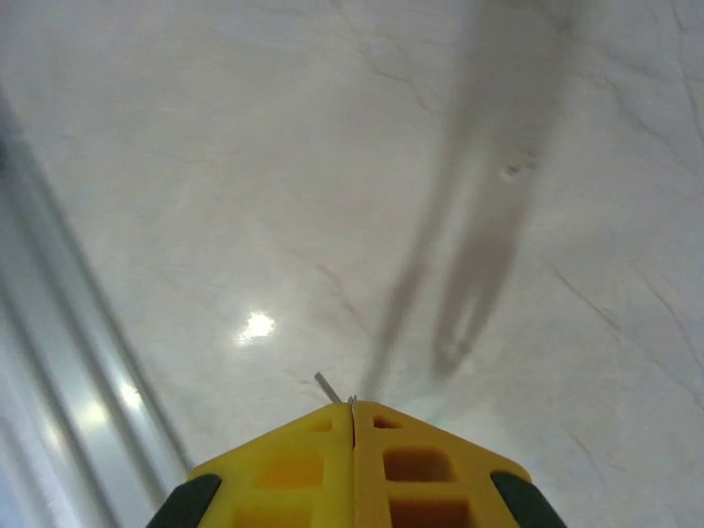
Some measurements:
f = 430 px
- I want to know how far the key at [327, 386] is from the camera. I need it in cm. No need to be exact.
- 16 cm
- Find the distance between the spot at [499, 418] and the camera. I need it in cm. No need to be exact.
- 14 cm
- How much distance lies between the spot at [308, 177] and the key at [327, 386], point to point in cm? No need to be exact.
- 8 cm
